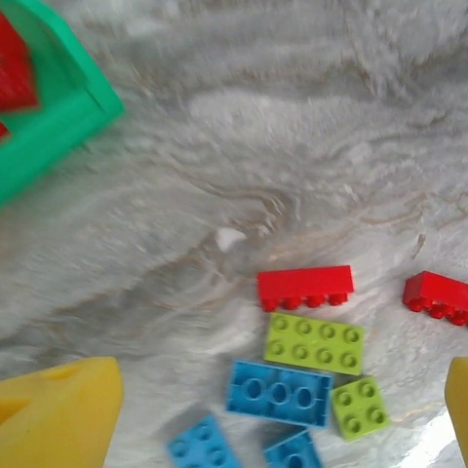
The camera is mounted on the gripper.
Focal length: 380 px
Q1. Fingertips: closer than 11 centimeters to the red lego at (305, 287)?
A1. no

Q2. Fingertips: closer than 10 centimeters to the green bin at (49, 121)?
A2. no

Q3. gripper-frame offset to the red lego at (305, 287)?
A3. right: 1.5 centimeters; down: 6.8 centimeters; forward: 14.4 centimeters

